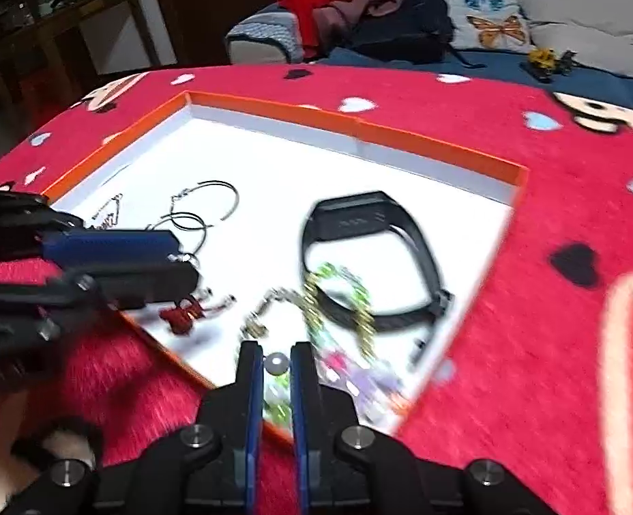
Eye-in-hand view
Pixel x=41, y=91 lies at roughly 2.18 metres from the camera.
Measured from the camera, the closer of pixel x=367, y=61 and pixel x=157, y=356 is pixel x=157, y=356.
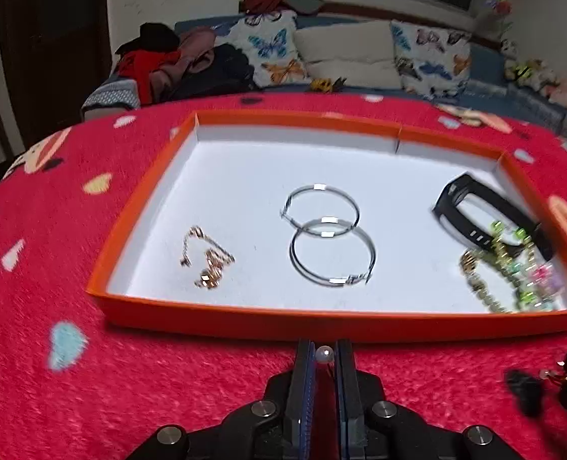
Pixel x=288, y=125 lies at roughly 0.26 metres from the camera.
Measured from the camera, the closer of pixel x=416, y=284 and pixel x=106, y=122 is pixel x=416, y=284.
